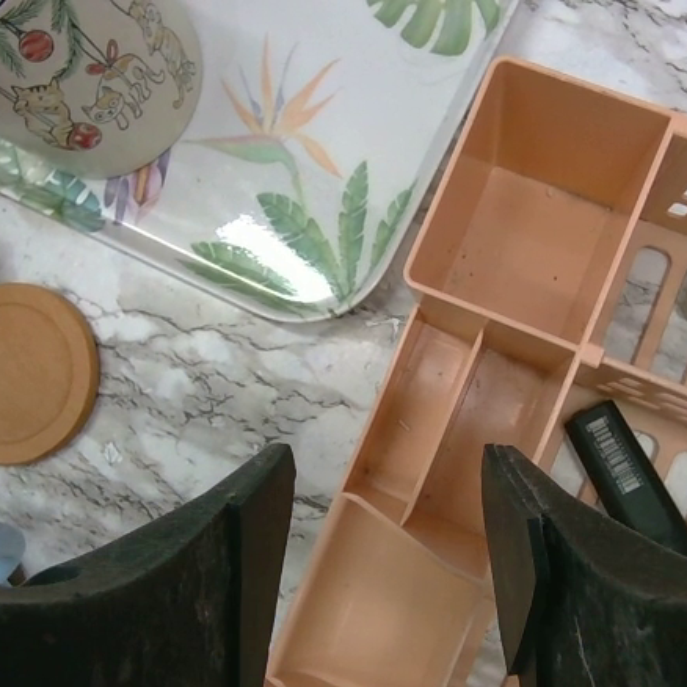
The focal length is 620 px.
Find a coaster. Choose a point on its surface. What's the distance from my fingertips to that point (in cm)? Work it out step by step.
Where the fingertips would meet: at (387, 455), depth ≈ 14.9 cm
Coaster: at (13, 359), depth ≈ 30.1 cm
Ahead = object depth − fingertip depth = 30.1 − 14.9 = 15.2 cm
Right of the fingertips ≈ -19.1 cm
Down from the fingertips ≈ -2.8 cm
Distance = √(ahead² + right² + down²) = √(15.2² + (-19.1)² + (-2.8)²) = 24.6 cm
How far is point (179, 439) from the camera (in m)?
0.297
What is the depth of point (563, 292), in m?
0.282
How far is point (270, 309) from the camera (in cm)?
29.2
